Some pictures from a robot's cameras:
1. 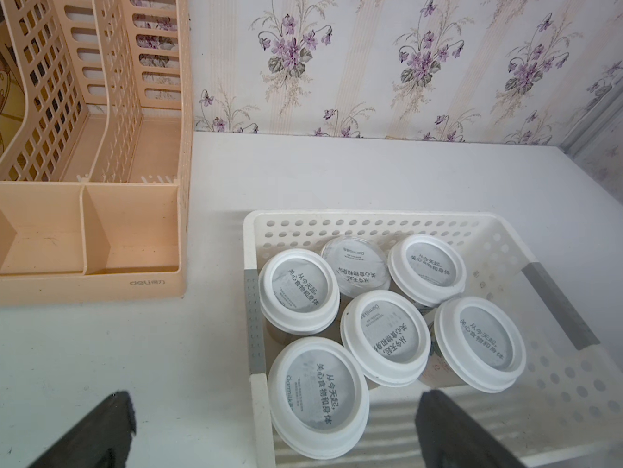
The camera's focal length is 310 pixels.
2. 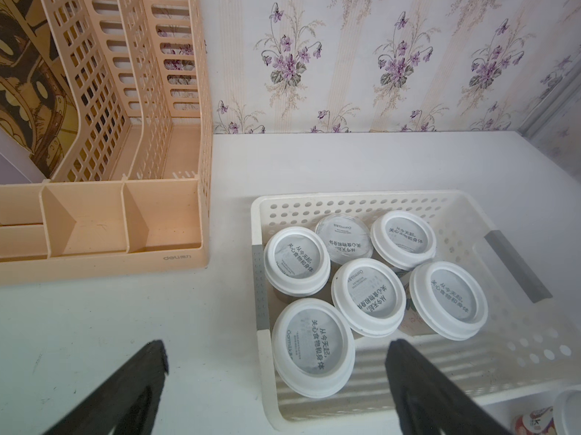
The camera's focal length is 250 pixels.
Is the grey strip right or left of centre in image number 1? Right.
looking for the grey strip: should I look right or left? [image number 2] Right.
